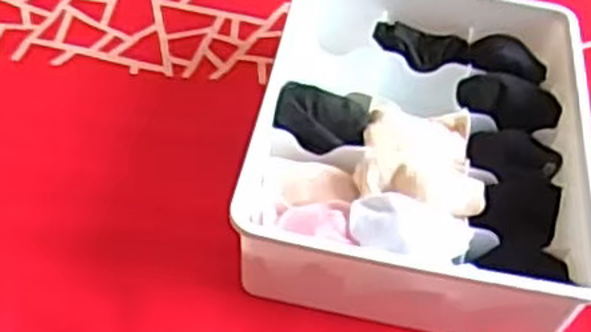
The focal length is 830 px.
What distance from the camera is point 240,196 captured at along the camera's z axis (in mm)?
521

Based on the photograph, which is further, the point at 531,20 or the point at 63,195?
the point at 531,20

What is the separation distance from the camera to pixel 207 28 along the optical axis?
2.294ft

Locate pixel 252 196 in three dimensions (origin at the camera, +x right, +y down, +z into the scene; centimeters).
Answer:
(-2.7, 1.9, 52.3)

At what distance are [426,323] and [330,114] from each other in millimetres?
156

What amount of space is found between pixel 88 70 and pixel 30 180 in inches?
4.90

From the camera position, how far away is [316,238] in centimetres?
48.1

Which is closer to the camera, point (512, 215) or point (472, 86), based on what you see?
point (512, 215)

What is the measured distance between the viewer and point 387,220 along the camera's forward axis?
1.583ft

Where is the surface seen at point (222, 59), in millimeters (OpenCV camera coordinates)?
(-60, -87, 672)

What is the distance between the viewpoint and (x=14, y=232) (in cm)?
53.4

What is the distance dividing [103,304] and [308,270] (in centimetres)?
12.8

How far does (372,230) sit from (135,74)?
267 millimetres

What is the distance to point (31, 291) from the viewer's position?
0.504m

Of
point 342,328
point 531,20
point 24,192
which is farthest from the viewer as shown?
point 531,20

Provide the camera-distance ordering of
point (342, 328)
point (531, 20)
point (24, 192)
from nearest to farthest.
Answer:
point (342, 328)
point (24, 192)
point (531, 20)

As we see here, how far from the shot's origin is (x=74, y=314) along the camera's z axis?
0.495m

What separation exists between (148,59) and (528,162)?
0.307 metres

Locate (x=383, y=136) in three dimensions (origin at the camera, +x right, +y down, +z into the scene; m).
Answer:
(0.059, -0.020, 0.559)

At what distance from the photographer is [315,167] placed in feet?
1.785

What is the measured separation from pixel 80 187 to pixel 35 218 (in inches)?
1.52

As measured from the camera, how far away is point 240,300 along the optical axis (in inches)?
19.78

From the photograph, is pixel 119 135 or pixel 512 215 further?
pixel 119 135
